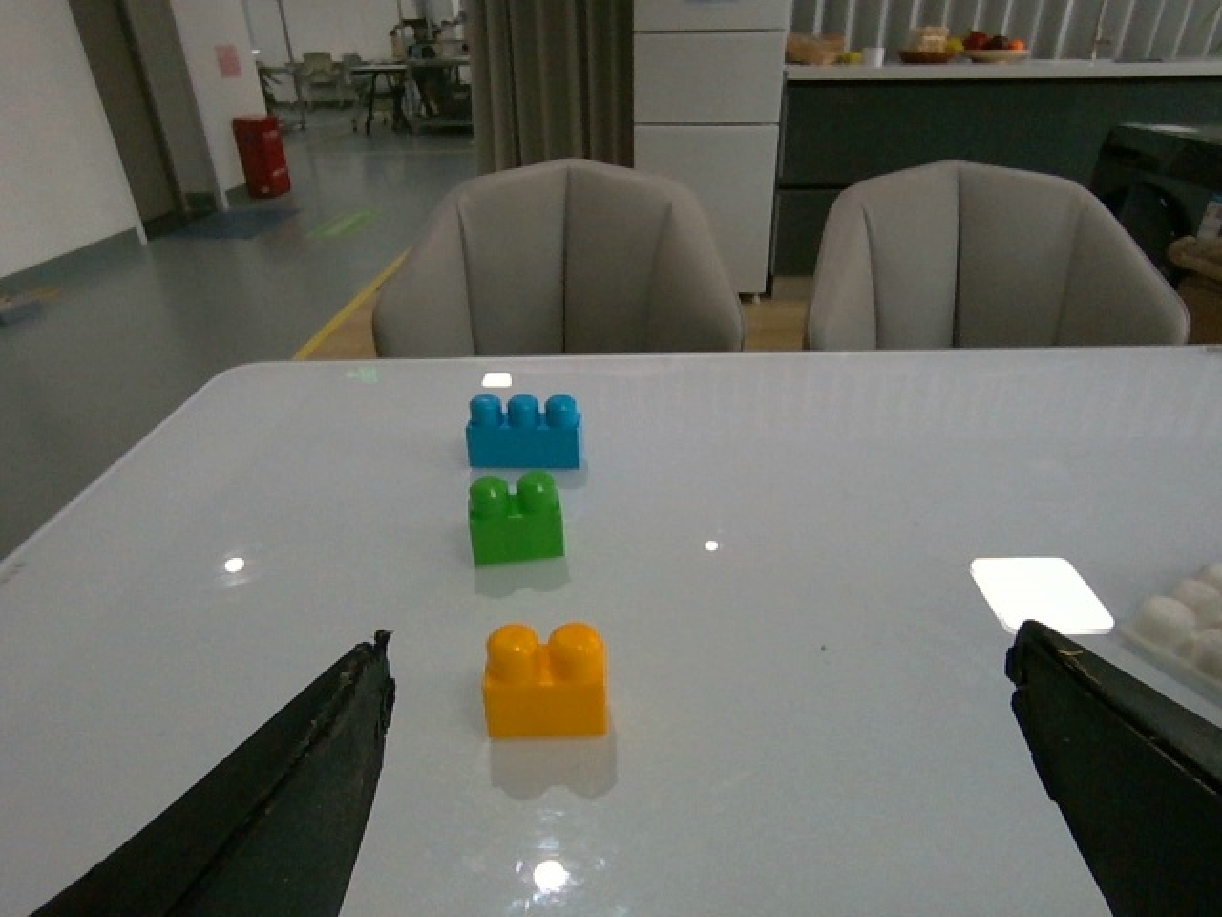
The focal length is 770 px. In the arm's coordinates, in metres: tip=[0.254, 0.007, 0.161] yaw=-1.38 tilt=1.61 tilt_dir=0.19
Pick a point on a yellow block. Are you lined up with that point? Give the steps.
Yellow block: pixel (545, 679)
Where the gripper would land if lowered straight down: below the image
Gap right in the image: about -0.036 m
Gap up in the image: about 0.210 m
Image right, in the arm's axes = (cos(yaw), sin(yaw)) = (cos(-1.38), sin(-1.38)) = (0.190, -0.982)
Image up, in the arm's axes = (-sin(yaw), cos(yaw)) = (0.982, 0.190)
Move = gap right * image right + gap up * image up = -0.036 * (0.190, -0.982) + 0.210 * (0.982, 0.190) = (0.199, 0.075) m
New position = tip + move = (0.254, 0.007) + (0.199, 0.075) = (0.453, 0.082) m
Length of the move = sqrt(0.199^2 + 0.075^2) = 0.213 m
Lined up (within 0.02 m)? 0.213 >= 0.02, so no
